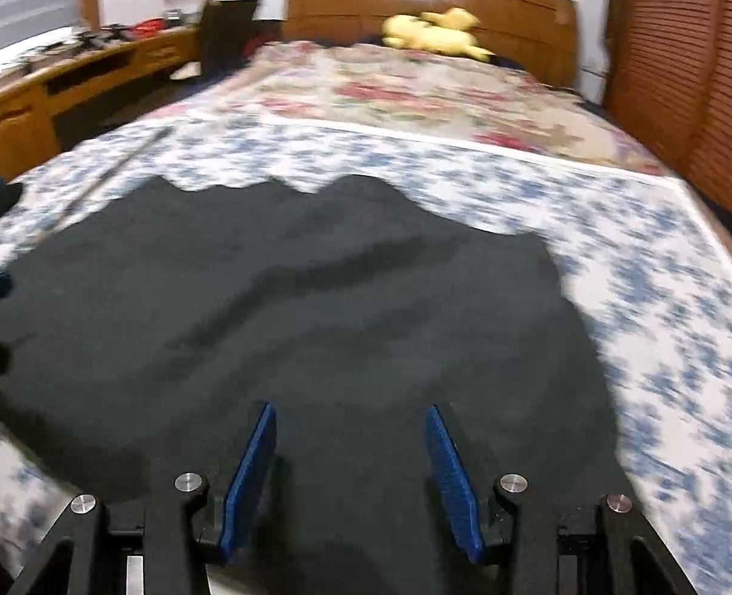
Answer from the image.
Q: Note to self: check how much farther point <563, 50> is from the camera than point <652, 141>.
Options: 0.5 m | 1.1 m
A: 0.5 m
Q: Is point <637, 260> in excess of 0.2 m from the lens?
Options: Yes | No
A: Yes
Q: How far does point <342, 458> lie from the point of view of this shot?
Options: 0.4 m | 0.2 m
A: 0.2 m
